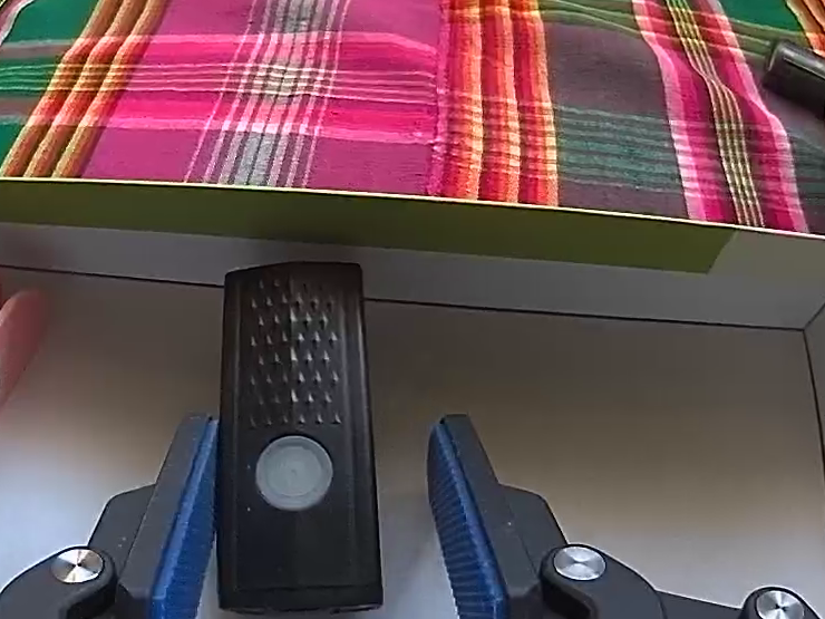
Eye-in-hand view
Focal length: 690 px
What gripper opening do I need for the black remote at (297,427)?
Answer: About 0.026m.
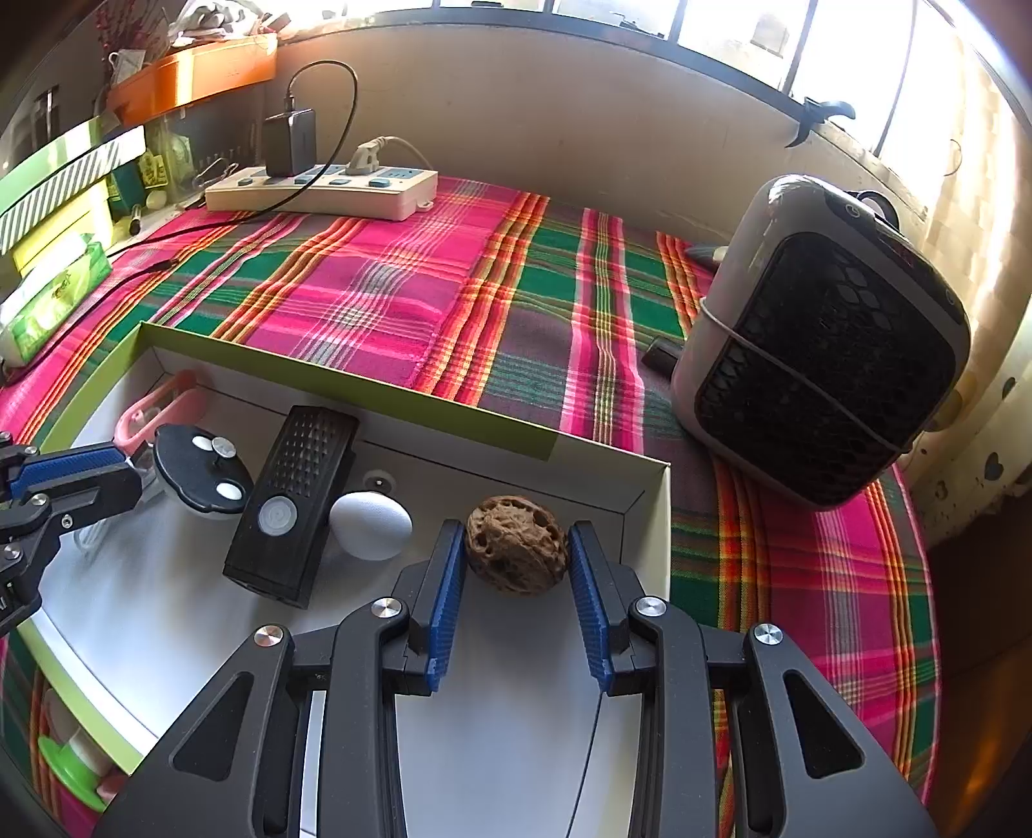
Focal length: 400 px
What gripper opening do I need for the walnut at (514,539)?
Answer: About 0.028m.
